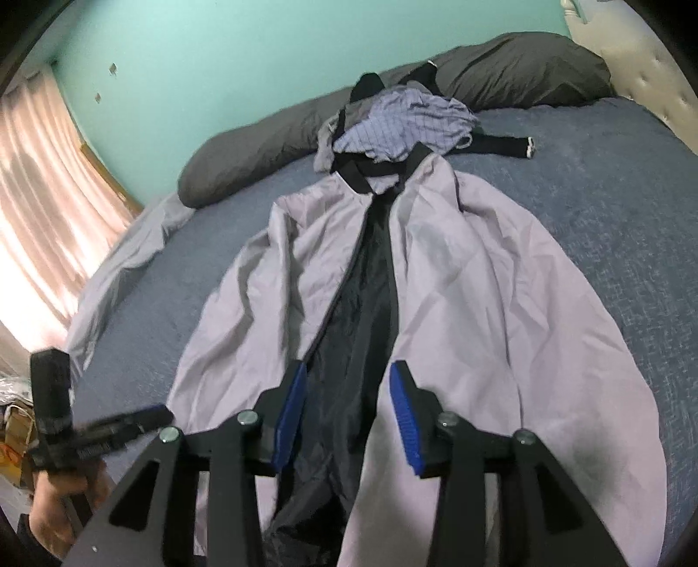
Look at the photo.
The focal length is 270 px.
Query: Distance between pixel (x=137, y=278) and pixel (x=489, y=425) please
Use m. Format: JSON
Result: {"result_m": 1.202}
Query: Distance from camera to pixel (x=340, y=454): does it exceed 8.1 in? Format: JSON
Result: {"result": false}
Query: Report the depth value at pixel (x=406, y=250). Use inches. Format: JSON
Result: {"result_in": 10.0}
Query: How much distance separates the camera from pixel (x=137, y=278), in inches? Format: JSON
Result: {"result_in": 33.6}
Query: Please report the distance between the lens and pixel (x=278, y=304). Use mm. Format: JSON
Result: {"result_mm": 337}
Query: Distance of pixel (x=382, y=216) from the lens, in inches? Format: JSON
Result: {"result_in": 15.6}
